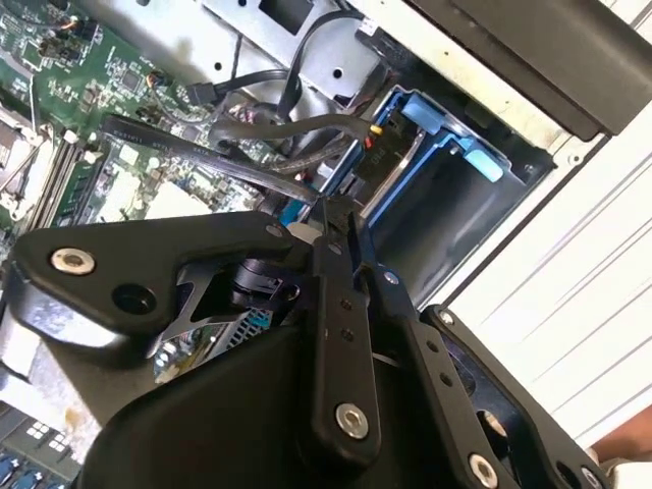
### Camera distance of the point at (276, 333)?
About 85 millimeters from the camera.

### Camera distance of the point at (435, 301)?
About 177 millimeters from the camera.

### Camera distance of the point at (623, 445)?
About 530 millimeters from the camera.

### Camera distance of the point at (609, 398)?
About 373 millimeters from the camera.

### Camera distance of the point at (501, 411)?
About 94 millimeters from the camera.

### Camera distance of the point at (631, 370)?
About 359 millimeters from the camera.

